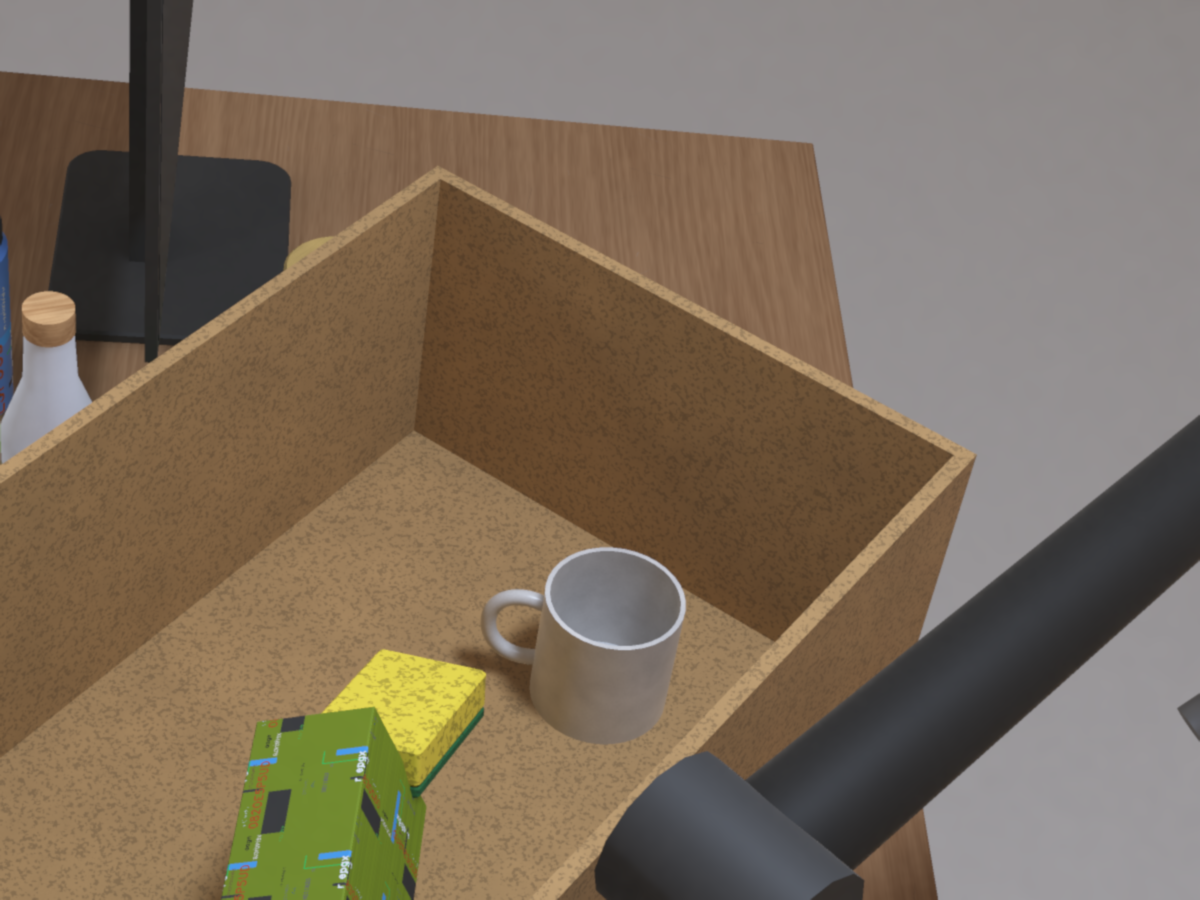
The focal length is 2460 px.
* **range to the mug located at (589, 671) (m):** 1.5
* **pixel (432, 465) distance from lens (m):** 1.7
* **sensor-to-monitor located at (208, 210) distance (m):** 1.9
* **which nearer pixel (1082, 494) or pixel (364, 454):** pixel (364, 454)
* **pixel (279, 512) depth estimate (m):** 1.6
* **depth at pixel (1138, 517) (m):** 1.1
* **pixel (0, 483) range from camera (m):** 1.3
